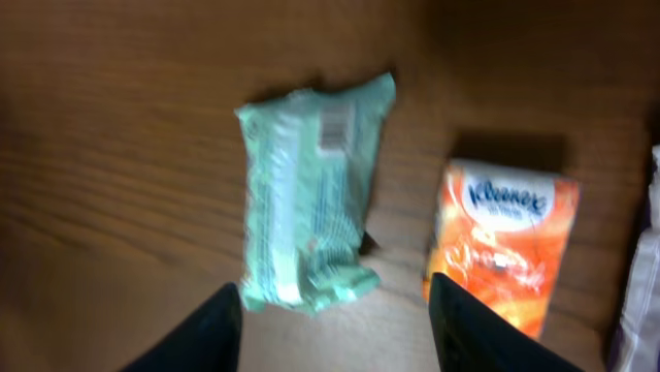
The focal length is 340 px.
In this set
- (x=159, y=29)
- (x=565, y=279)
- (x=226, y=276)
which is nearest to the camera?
(x=565, y=279)

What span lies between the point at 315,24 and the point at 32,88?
0.208 metres

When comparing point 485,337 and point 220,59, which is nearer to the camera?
point 485,337

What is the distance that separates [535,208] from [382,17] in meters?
0.114

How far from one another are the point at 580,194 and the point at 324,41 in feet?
0.487

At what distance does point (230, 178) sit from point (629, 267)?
217 mm

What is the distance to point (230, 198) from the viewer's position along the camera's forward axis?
21.0 cm

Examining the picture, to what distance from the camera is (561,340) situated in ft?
0.581

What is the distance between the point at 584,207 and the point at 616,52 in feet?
0.232

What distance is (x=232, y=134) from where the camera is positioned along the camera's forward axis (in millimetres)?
200

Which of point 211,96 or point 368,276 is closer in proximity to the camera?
point 368,276

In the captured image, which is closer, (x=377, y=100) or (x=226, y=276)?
(x=377, y=100)

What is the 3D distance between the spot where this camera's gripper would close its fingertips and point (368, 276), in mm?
77

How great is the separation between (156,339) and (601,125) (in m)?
0.311

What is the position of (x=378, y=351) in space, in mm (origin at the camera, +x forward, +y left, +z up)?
(206, -32, -103)

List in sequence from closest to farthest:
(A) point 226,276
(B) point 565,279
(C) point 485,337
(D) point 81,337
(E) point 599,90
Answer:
(C) point 485,337 < (E) point 599,90 < (B) point 565,279 < (A) point 226,276 < (D) point 81,337

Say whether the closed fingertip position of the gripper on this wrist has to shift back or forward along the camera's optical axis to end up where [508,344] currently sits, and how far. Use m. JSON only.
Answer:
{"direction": "back", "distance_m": 0.036}

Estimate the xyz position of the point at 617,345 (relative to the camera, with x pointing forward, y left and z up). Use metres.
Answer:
(0.168, -0.147, -0.082)

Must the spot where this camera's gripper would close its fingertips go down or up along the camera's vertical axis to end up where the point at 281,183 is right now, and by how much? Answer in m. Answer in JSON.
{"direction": "up", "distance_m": 0.035}

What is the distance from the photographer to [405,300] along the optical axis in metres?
0.195

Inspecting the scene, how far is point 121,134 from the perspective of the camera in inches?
8.70

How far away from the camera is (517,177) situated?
0.143m

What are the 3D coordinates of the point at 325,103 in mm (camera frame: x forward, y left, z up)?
(148, 1, 36)

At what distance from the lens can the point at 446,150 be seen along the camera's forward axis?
6.77 inches

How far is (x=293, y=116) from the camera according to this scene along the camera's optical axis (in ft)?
0.473

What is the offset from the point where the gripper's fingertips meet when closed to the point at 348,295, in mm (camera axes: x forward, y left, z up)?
(65, -10, -18)

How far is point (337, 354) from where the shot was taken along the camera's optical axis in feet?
0.704
